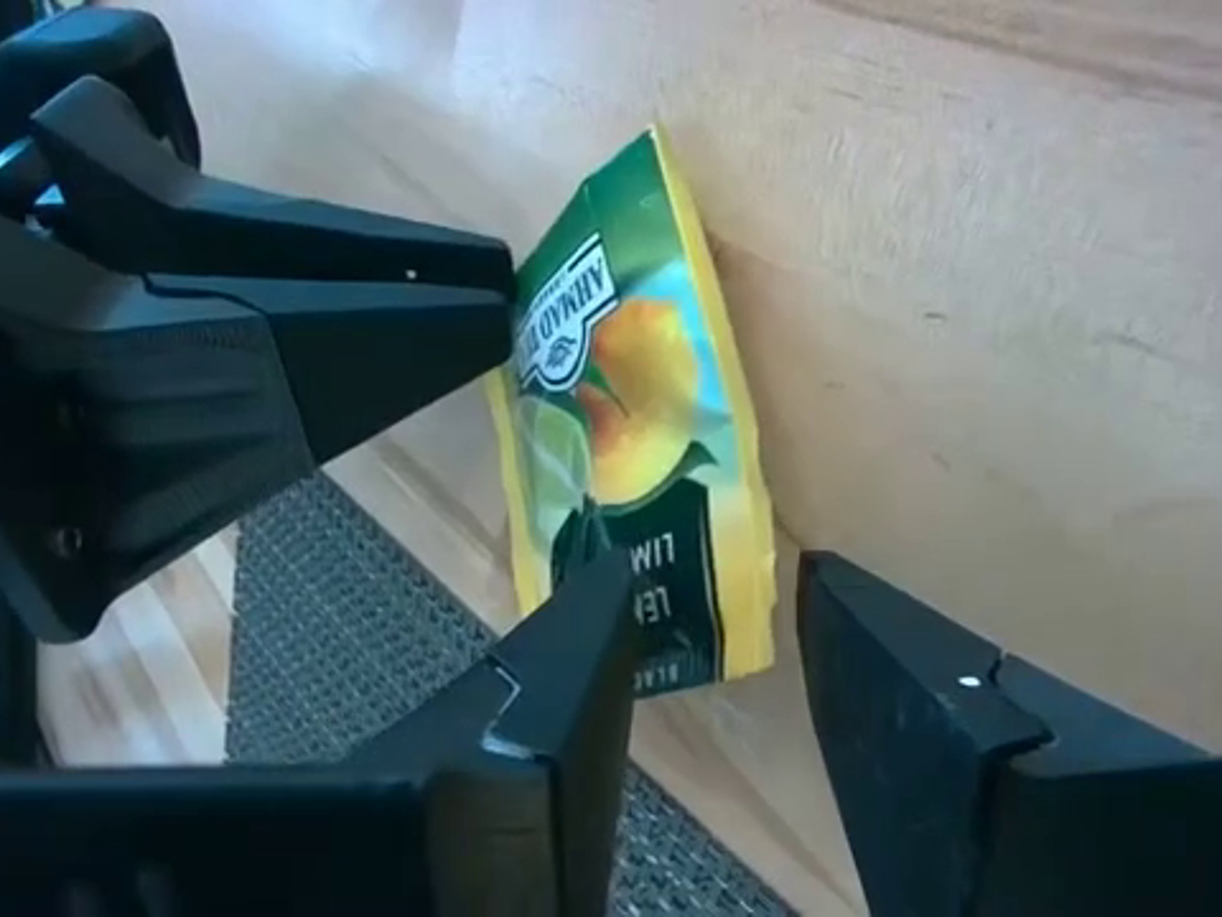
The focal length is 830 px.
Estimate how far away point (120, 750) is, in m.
0.392
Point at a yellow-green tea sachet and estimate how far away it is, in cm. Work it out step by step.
Location: (625, 421)
Edge pixels: (582, 184), (667, 691)
Apparent span = √((667 − 582)² + (691 − 184)²) = 514 px
Real span ≈ 7.9 cm
Depth = focal length × real span ÷ apparent span = 830 × 7.9 ÷ 514 = 12.8 cm
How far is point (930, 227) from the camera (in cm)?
9.7
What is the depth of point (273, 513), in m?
0.237
